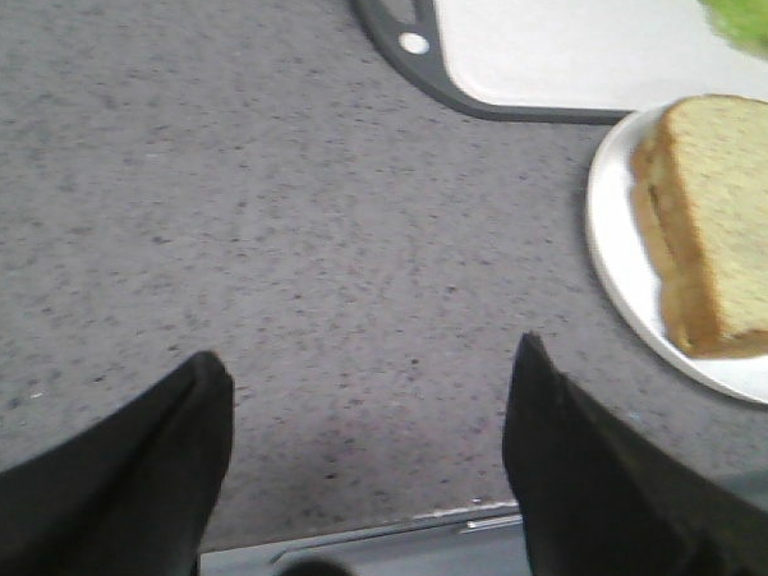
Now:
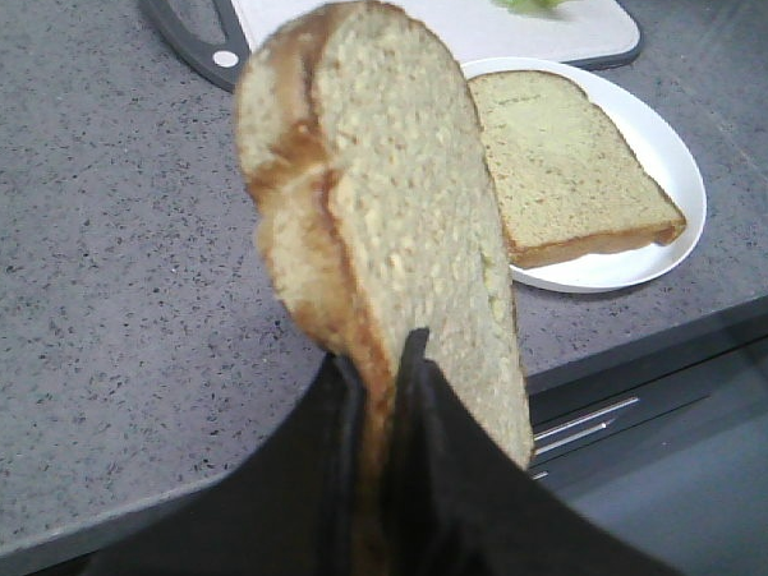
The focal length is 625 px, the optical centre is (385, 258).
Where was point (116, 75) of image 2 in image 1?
[297, 40]
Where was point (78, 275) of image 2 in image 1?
[224, 261]
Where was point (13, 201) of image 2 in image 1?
[174, 162]
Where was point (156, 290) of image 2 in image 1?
[298, 296]
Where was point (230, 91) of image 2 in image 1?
[412, 81]
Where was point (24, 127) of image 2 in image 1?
[197, 79]
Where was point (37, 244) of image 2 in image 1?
[189, 217]
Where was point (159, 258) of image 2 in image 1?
[307, 260]
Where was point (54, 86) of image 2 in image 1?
[233, 39]
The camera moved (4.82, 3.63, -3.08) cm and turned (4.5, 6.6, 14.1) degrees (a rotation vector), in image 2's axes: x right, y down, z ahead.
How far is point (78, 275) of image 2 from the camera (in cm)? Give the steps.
Match in image 1: (224, 261)
Lens distortion: small
Corrected for the turn = (224, 261) rotated by (-4.5, -6.6, -14.1) degrees = (156, 361)
Parallax in y = 361 − 275 = 86 px
Pixels from centre = 361 − 258 = 103 px
Depth = (focal length × move down − pixels from centre × move ahead) ÷ parallax = (625 × 3.63 − 103 × (-3.08)) ÷ 86 = (2268.75 − (-317.24)) ÷ 86 = 2585.99 ÷ 86 = 30.1 cm
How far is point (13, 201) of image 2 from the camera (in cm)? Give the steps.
Match in image 1: (174, 162)
Lens distortion: small
Corrected for the turn = (174, 162) rotated by (-4.5, -6.6, -14.1) degrees = (80, 273)
Parallax in y = 273 − 201 = 72 px
Pixels from centre = 273 − 258 = 15 px
Depth = (focal length × move down − pixels from centre × move ahead) ÷ parallax = (625 × 3.63 − 15 × (-3.08)) ÷ 72 = (2268.75 − (-46.2)) ÷ 72 = 2314.95 ÷ 72 = 32.2 cm
